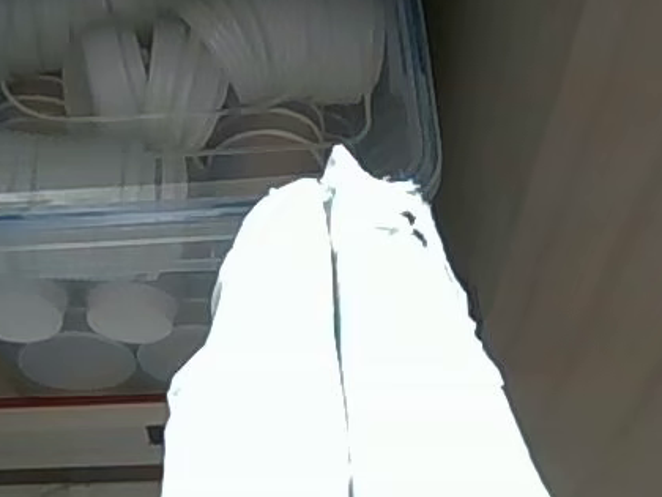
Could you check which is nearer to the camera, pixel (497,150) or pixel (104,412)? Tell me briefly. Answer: Closer: pixel (497,150)
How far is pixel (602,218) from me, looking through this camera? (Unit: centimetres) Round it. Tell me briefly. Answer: Looks like 38 centimeters.
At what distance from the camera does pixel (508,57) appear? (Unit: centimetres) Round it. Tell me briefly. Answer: Depth: 49 centimeters.
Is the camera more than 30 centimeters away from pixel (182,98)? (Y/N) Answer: Y
